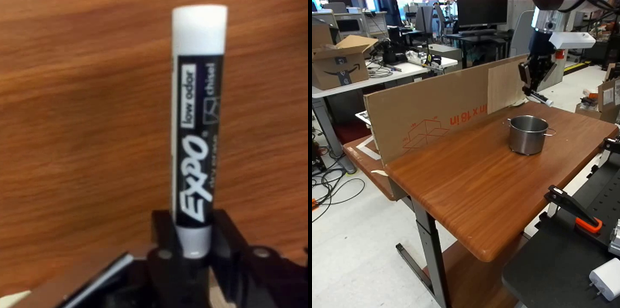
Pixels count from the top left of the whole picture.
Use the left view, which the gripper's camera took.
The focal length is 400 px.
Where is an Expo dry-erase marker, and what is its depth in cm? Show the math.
Pixel: (197, 132)
Edge pixels: (171, 132), (218, 132)
Size in pixels = 218 - 171 = 47 px
Real size ~ 1.6 cm
Distance from the camera = focal length * real size / size in pixels = 400 * 1.6 / 47 = 13.6 cm
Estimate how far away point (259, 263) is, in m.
0.120
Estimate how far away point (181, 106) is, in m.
0.135
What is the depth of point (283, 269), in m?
0.116
